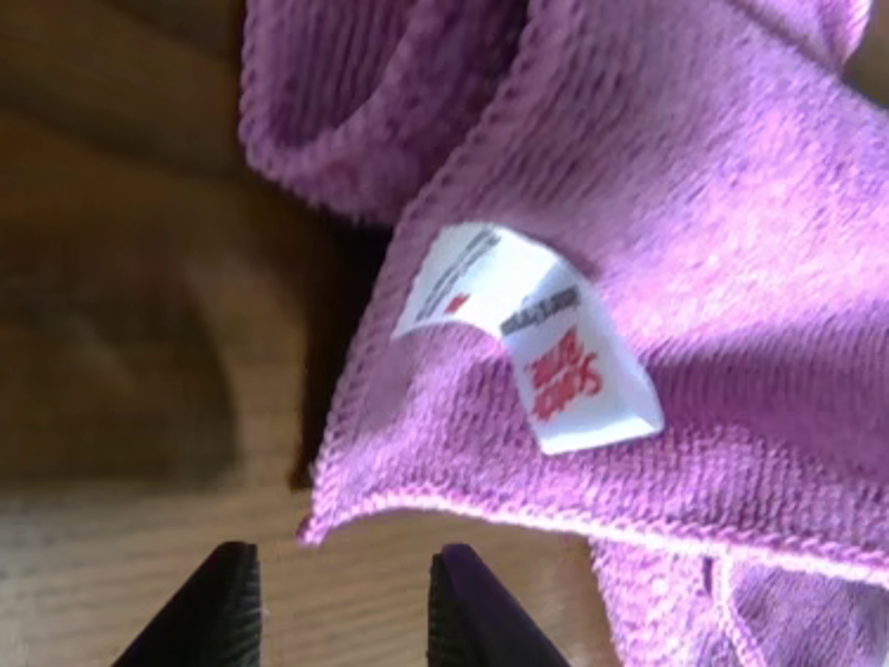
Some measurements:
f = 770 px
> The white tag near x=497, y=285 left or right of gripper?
Right.
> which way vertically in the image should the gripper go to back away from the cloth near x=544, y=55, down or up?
Down.
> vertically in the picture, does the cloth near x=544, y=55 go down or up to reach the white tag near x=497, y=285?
Down.
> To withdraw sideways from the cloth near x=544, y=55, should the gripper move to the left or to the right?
Left.
